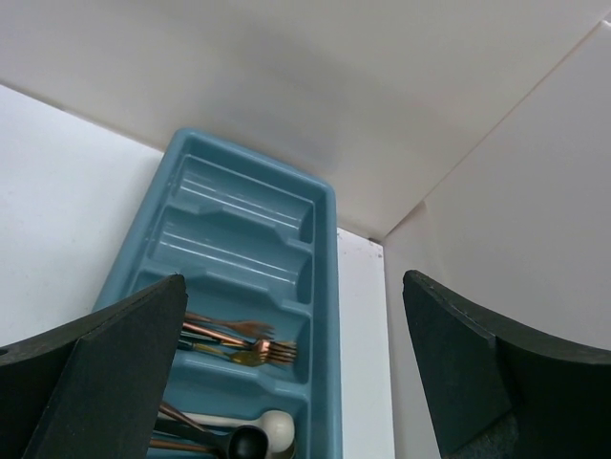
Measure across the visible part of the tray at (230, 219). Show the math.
Real size ≈ 29.4 cm
Edges: (124, 242), (338, 330)
Size in the image = √((338 − 124)² + (330 − 242)²) = 231 px
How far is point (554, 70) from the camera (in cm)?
52.9
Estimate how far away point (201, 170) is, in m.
0.646
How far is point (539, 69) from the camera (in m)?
0.531
